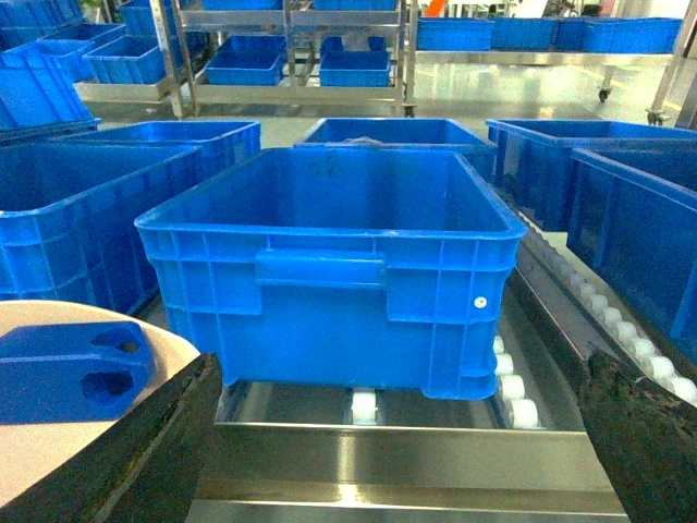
1. How far does the camera sit from pixel (509, 453)?
[A] 59 cm
[B] 35 cm
[C] 20 cm
B
2. How far does the camera sit from pixel (39, 408)?
[A] 3 cm
[B] 6 cm
[C] 12 cm
[D] 24 cm
D
3. How far does the camera sit from pixel (563, 315)?
[A] 91 cm
[B] 52 cm
B
4. How far does the camera sit from pixel (597, 222)?
[A] 67 cm
[B] 32 cm
[C] 16 cm
[D] 8 cm
A
5. How far does the camera sit from pixel (584, 254)?
[A] 17 cm
[B] 150 cm
[C] 72 cm
[D] 35 cm
C
